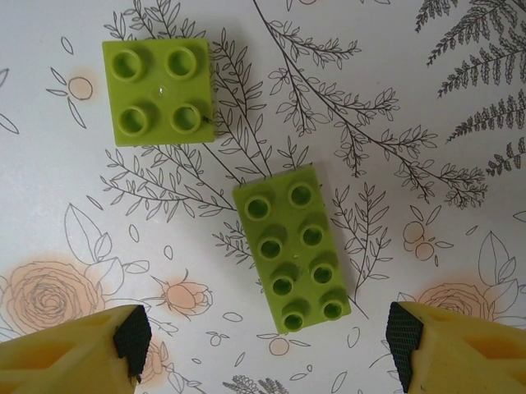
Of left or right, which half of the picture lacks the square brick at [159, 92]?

Right.

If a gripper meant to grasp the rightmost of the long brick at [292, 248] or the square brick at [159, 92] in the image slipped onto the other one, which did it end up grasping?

The square brick.

